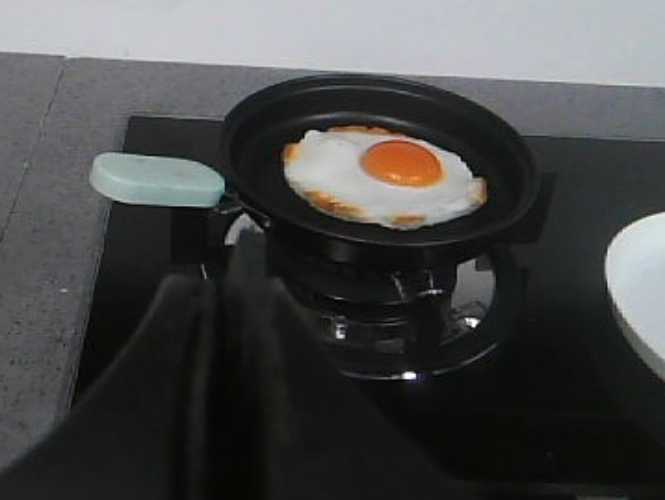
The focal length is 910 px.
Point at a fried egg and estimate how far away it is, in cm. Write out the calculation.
Position in the image: (361, 173)
Edge pixels: (283, 159), (486, 196)
Apparent size = √((486 - 283)² + (196 - 159)²) = 206 px
Actual size ≈ 10.6 cm
Depth = focal length × actual size / apparent size = 910 × 10.6 / 206 = 46.8 cm
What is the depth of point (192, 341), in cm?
9.6
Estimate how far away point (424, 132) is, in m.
0.531
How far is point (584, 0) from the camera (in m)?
0.733
